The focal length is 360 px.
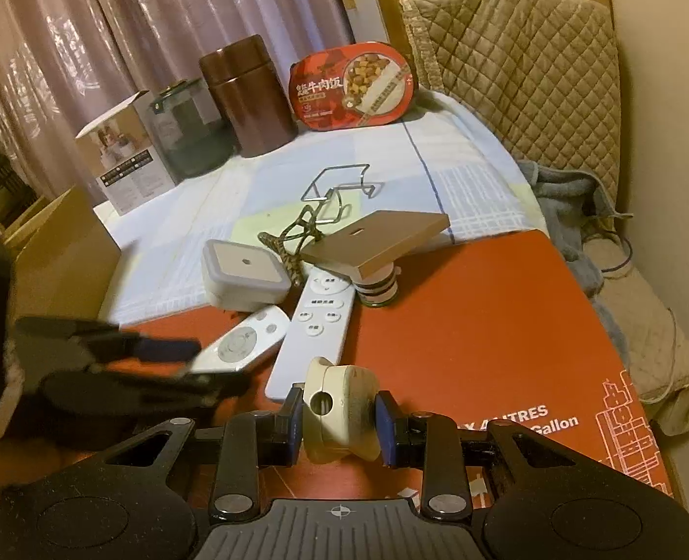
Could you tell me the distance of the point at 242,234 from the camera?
0.389 m

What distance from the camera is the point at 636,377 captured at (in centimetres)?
42.7

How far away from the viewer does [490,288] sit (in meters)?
0.243

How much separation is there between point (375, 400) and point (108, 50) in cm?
171.7

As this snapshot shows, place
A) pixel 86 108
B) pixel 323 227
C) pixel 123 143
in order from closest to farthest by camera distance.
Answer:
pixel 323 227
pixel 123 143
pixel 86 108

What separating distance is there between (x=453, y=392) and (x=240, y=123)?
521 mm

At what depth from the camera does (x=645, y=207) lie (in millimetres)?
597

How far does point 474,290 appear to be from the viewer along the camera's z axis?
0.246m

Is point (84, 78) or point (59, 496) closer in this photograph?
point (59, 496)

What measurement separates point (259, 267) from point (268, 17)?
1283mm

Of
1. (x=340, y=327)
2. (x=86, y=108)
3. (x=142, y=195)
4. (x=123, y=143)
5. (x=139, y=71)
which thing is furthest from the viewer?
(x=86, y=108)

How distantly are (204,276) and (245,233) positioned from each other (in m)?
0.141

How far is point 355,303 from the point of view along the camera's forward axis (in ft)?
0.881

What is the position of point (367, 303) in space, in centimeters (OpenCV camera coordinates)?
(1.7, 1.7, 26.0)

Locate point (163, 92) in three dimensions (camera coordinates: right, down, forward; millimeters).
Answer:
(-304, -328, 511)

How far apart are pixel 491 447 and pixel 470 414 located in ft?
0.372

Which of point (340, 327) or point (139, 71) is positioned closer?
point (340, 327)

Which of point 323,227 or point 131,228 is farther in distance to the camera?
point 131,228

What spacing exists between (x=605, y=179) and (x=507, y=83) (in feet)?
0.985

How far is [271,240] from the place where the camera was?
322mm

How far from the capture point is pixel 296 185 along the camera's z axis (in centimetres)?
43.9

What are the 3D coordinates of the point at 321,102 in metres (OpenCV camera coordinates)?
(-0.036, -0.282, 0.530)

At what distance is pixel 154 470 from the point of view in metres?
0.060
